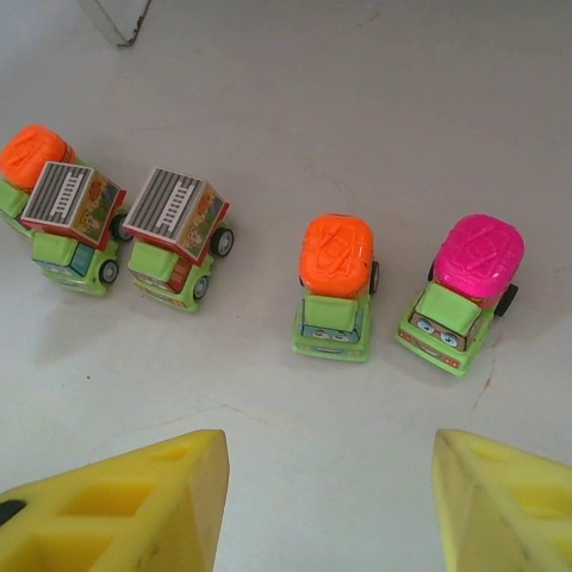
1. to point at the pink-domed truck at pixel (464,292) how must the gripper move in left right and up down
4 cm to the right, 0 cm up
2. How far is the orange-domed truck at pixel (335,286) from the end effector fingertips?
roughly 7 cm
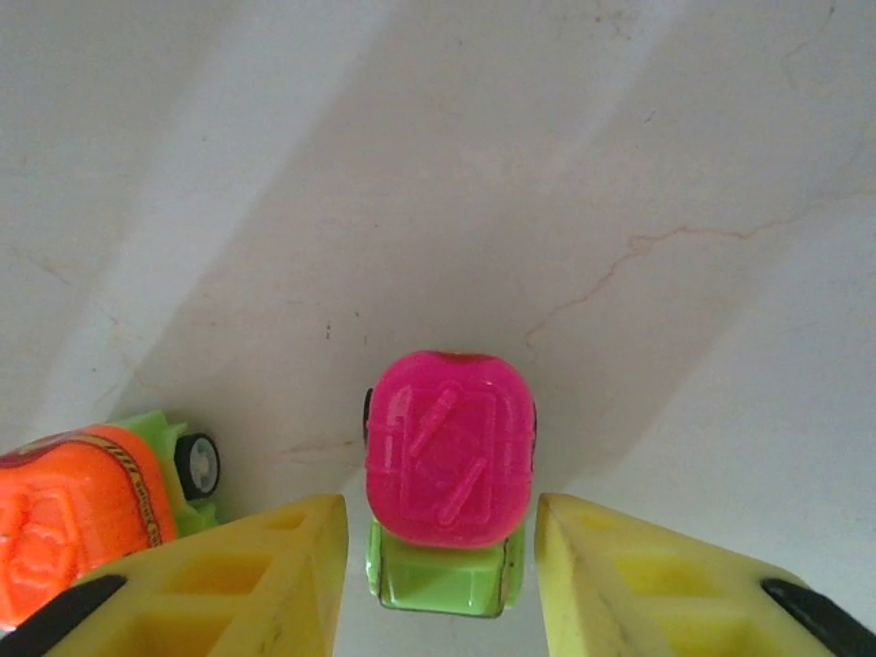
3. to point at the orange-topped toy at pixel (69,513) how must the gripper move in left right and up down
5 cm to the left, 1 cm up
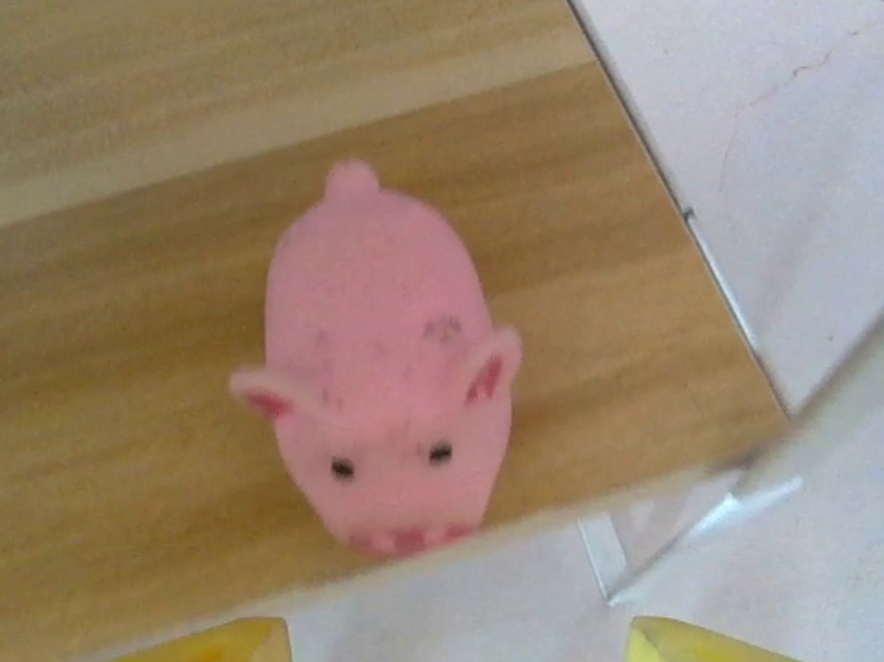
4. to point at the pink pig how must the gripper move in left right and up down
1 cm to the left, 4 cm up
